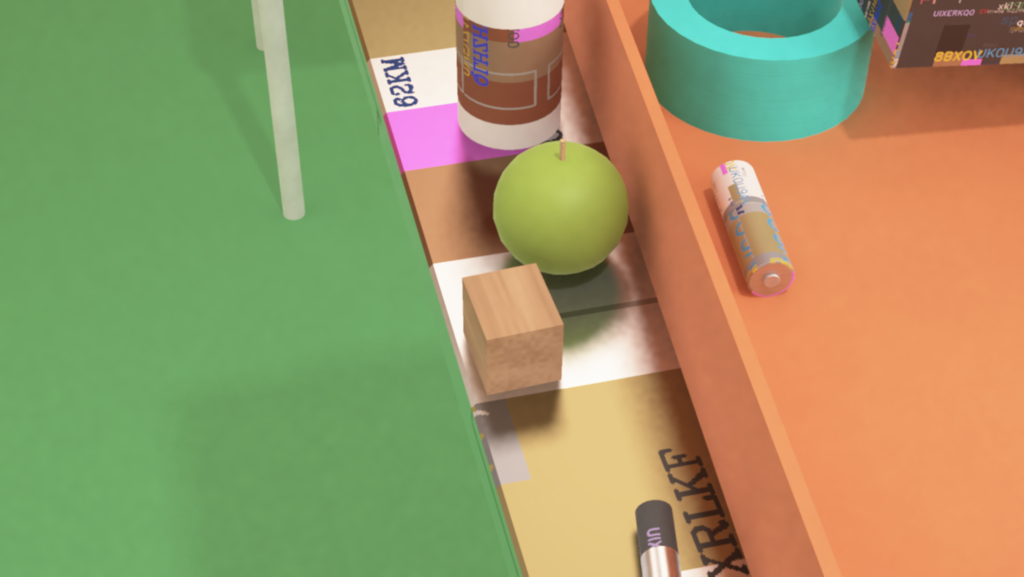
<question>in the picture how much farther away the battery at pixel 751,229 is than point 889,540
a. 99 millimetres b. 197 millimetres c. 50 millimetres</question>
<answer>a.</answer>
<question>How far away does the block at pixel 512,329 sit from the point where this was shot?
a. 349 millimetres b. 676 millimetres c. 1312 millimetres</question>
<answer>b.</answer>
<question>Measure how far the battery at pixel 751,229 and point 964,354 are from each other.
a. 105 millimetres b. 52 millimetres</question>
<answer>a.</answer>
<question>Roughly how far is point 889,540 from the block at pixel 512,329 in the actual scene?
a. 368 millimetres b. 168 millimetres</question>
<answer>b.</answer>
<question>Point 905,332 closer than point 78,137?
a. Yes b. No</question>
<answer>a.</answer>
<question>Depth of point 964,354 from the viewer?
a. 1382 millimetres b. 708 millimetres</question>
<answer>b.</answer>
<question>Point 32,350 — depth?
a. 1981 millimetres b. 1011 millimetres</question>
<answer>a.</answer>
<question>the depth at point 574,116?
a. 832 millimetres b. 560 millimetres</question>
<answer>a.</answer>
